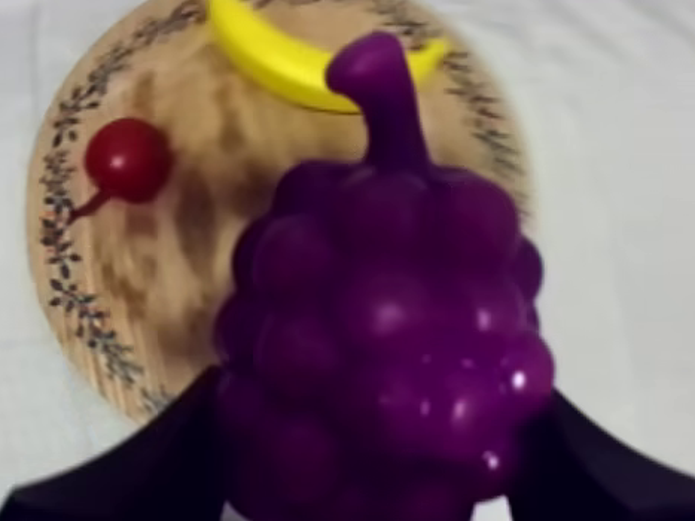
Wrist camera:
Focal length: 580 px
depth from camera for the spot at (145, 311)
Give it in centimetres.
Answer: approx. 31.3 centimetres
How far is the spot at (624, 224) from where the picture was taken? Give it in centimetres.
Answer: approx. 35.8 centimetres
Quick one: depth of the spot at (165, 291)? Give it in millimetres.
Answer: approx. 317 millimetres
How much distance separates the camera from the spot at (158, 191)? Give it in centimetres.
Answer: approx. 30.8 centimetres
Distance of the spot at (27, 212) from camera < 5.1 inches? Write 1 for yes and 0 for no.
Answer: 0
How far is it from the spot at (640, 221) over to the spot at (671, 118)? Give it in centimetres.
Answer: approx. 8.8 centimetres
